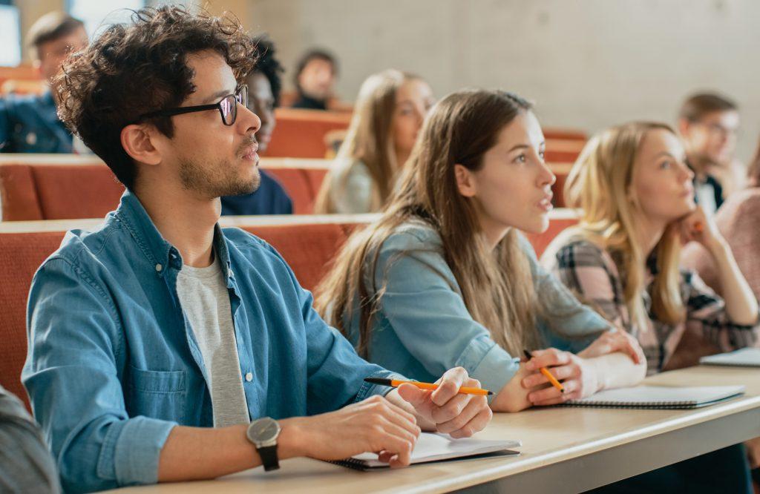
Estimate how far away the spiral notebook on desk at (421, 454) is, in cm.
199.0
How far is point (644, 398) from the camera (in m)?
2.369
